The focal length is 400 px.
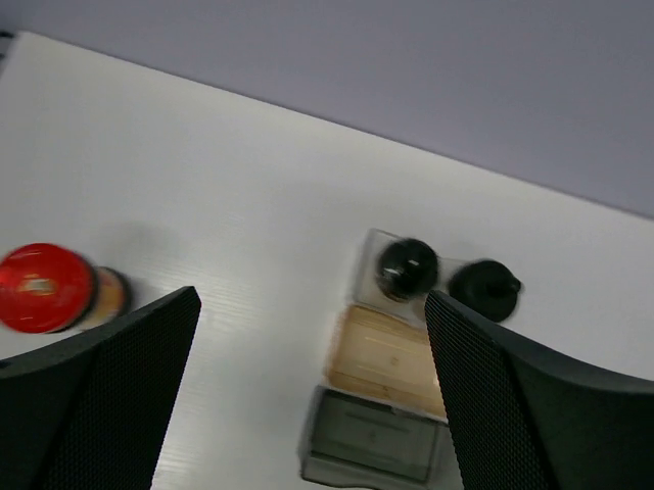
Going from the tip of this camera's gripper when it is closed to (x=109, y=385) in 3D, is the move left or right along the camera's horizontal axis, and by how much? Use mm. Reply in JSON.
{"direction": "left", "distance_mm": 44}

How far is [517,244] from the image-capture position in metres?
0.50

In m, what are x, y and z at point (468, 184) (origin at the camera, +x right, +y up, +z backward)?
(0.182, 0.081, -0.507)

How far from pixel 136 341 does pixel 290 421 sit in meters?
0.35

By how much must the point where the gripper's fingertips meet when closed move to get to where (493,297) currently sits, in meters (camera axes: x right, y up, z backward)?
(0.157, -0.027, -0.210)

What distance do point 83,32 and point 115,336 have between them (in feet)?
1.53

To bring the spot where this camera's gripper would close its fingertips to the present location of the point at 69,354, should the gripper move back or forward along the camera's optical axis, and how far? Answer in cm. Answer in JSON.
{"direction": "back", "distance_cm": 6.5}

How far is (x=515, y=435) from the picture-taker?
7.8 cm

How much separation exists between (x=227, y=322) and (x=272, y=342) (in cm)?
5.3

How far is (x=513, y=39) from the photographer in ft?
1.05

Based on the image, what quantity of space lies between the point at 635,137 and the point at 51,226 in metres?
0.61

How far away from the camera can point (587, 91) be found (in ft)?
1.18

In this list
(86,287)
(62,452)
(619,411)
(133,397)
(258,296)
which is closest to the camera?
(619,411)

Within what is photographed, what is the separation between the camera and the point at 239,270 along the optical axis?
439 millimetres

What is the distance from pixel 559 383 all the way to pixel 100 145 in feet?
1.62

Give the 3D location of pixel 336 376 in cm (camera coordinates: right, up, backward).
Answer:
(1.2, -13.9, -43.2)

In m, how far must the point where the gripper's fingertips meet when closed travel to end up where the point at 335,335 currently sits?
0.30

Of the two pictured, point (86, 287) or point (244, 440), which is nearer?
point (86, 287)

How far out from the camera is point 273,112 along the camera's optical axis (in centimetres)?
48.5

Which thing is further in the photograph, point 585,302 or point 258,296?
point 585,302

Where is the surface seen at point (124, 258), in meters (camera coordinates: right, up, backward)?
(-0.214, -0.012, -0.422)

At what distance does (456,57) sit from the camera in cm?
35.3

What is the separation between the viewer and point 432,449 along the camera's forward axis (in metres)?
0.43

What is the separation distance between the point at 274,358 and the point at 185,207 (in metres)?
0.19

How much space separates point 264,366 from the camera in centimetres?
42.3

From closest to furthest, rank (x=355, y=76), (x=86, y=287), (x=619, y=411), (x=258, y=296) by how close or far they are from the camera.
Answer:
1. (x=619, y=411)
2. (x=86, y=287)
3. (x=355, y=76)
4. (x=258, y=296)

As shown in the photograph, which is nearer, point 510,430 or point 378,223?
point 510,430
